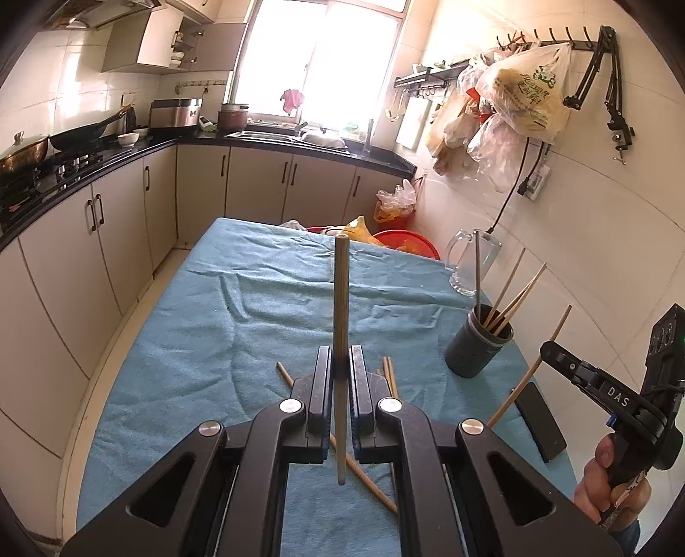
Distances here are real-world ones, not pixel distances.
What's the spatial distance between pixel column 200, row 94 and pixel column 168, row 174? Tell me briefly. Answer: Somewhere around 82.1 centimetres.
How far off is pixel column 424, row 404 from pixel column 150, row 128? Tell me briefly. Answer: Straight line: 183.6 centimetres.
Report the point-to-point distance between pixel column 232, row 319 and pixel column 417, row 248. Tell me briefly. Answer: That's roughly 86.0 centimetres.
Along the viewing direction, how far away is pixel column 424, row 404? Tell me briefly. Answer: Roughly 32.8 centimetres.
camera to pixel column 479, row 311 distance pls
Tell me briefly. Answer: That's 37.3 centimetres.
how much farther is pixel column 200, row 94 compared to pixel column 232, row 319
Tell me briefly. Answer: 101.5 centimetres more distance.
Say the depth of pixel column 150, row 128. Tell me briefly. Answer: 106.4 centimetres, roughly.
From the camera, how far is pixel column 417, row 248? Tell me briefly. Answer: Approximately 104.9 centimetres.
